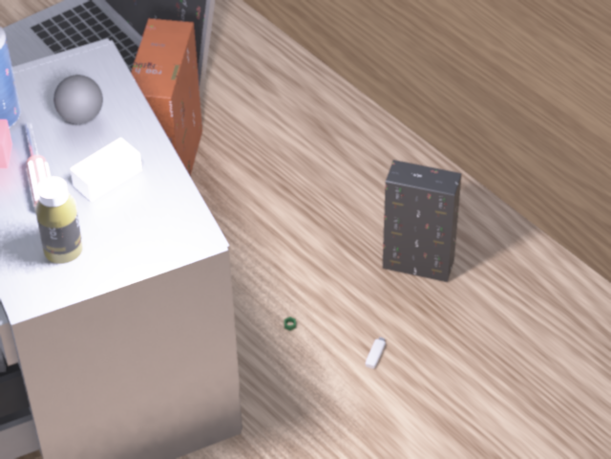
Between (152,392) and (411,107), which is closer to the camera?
(152,392)

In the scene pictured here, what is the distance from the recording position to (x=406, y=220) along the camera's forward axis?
2.05 m

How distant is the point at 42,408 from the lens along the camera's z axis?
68.97 inches

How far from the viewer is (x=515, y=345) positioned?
204.1 centimetres

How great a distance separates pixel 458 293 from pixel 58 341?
0.63 meters

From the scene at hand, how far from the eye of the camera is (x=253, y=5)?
3.79m

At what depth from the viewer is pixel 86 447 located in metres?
1.84

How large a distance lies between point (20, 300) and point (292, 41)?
0.92m

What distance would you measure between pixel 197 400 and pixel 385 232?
372mm

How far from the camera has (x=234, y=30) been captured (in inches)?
97.15

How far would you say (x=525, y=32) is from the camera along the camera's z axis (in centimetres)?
371.0

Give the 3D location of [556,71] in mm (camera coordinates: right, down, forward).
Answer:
(575, -363, 3617)

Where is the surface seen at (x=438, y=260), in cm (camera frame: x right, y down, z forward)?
(17.6, 4.1, 208.6)

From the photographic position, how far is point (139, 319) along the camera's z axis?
1718 mm

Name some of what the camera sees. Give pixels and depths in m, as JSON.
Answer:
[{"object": "bottle", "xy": [58, 222], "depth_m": 1.642}, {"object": "plug", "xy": [375, 353], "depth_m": 2.025}]

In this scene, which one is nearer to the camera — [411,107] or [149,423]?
[149,423]

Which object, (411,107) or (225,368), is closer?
(225,368)

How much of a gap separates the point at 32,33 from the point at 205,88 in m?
0.30
